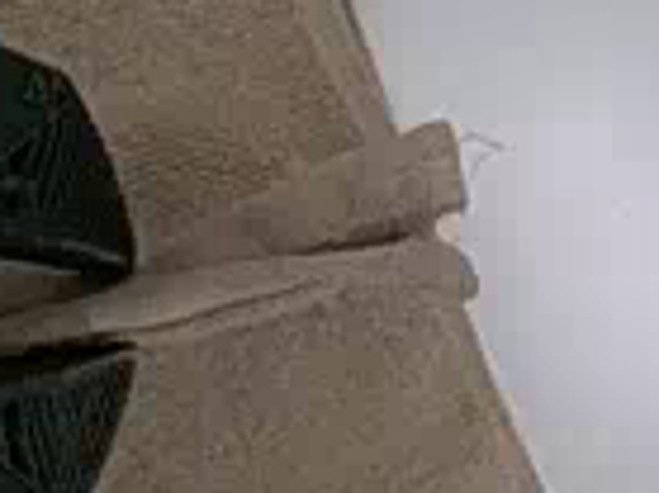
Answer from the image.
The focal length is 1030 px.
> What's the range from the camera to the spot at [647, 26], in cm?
roughly 34.5 centimeters
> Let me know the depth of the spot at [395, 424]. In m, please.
roughly 0.310 meters
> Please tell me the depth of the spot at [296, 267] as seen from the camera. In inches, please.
roughly 10.7 inches
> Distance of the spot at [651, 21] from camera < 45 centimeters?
yes
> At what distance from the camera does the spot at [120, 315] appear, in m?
roughly 0.249 meters
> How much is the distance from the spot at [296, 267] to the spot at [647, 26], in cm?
roughly 16.0 centimeters
